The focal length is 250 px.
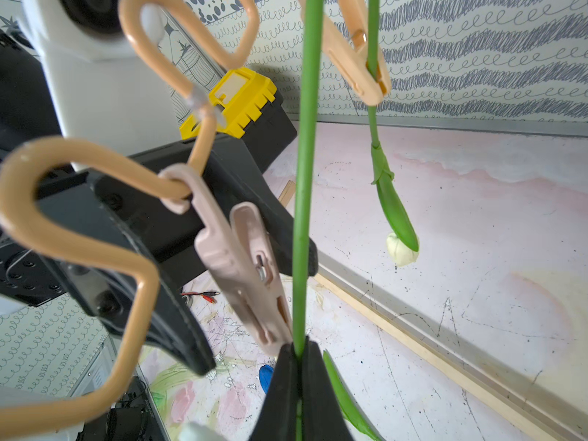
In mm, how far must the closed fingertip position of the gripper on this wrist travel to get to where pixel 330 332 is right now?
328

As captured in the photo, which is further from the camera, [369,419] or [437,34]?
[437,34]

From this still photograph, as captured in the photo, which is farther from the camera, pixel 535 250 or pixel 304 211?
pixel 535 250

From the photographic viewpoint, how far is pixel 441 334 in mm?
321

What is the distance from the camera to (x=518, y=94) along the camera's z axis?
364mm

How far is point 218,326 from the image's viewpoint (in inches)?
20.53

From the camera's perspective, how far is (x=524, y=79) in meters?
0.342

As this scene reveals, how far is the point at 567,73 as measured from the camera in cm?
31.2

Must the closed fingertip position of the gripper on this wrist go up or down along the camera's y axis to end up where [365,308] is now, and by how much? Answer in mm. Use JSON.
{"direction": "down", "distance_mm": 63}

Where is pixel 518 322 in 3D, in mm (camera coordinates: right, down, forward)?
(262, 111, 289)

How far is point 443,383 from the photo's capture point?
0.301 meters

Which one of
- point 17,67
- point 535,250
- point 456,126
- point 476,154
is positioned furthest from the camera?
point 456,126

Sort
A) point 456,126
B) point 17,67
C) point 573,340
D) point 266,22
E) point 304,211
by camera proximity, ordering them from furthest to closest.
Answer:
point 266,22 → point 456,126 → point 573,340 → point 17,67 → point 304,211

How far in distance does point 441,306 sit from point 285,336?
1.026ft

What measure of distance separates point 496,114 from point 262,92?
0.437m

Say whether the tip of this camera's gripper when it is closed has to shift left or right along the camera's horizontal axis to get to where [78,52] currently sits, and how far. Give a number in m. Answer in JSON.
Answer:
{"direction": "left", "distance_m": 0.081}

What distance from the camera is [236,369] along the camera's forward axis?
0.457 m

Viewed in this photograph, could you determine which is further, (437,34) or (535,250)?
(437,34)

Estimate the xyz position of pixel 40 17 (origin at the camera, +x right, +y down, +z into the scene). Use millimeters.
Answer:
(-81, -61, 78)

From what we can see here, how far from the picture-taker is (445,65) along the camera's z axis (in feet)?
1.256

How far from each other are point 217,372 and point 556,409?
47.5 centimetres

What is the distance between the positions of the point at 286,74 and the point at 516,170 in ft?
1.659

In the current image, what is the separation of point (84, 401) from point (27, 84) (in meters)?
0.157

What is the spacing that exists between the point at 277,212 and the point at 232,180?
2.9cm

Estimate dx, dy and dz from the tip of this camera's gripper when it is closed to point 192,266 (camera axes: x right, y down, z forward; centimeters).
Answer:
(-6.0, -2.4, 4.7)

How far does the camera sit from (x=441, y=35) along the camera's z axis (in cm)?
35.2

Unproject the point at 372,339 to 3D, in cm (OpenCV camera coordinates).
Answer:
(11.4, 16.1, 36.2)
